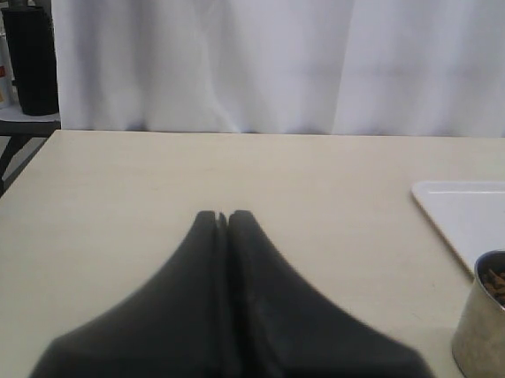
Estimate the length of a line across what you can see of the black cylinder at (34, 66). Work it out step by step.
Physical size ~ 19.5 cm
Edge pixels: (25, 7), (42, 114)
Size in the image = sqrt((42 - 25)**2 + (114 - 7)**2) = 108 px
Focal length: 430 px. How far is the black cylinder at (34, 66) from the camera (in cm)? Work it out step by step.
Depth = focal length * physical size / size in the image = 430 * 19.5 / 108 = 77.6 cm
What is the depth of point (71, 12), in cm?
59.3
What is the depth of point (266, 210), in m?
0.51
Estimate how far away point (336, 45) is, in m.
0.64
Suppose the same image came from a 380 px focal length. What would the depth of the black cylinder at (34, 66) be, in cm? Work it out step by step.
Depth = focal length * physical size / size in the image = 380 * 19.5 / 108 = 68.6 cm
